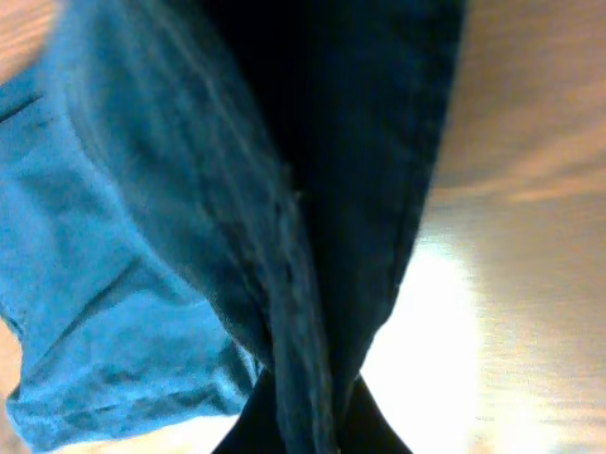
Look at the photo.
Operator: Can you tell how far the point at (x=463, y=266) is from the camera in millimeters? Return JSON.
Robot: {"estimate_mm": 261}
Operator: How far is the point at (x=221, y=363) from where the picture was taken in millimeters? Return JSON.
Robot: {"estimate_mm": 328}
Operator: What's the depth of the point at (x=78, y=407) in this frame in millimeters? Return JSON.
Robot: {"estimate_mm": 385}
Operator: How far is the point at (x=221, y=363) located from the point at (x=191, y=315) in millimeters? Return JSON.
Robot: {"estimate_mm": 47}
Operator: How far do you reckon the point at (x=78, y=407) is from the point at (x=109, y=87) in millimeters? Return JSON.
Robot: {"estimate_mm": 297}
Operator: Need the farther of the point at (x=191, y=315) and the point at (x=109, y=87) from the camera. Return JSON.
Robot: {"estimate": "point at (x=191, y=315)"}
